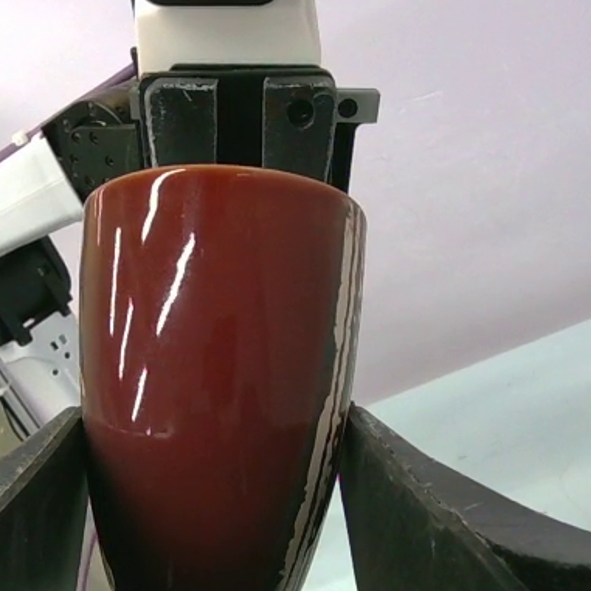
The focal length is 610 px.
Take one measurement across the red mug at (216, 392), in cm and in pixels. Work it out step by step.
Real size ≈ 5.6 cm
Edge pixels: (83, 383), (347, 401)
Apparent size = √((347 − 83)² + (401 − 383)²) = 265 px
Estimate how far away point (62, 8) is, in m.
0.699
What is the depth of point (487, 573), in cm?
6.6
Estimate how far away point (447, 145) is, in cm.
74.8
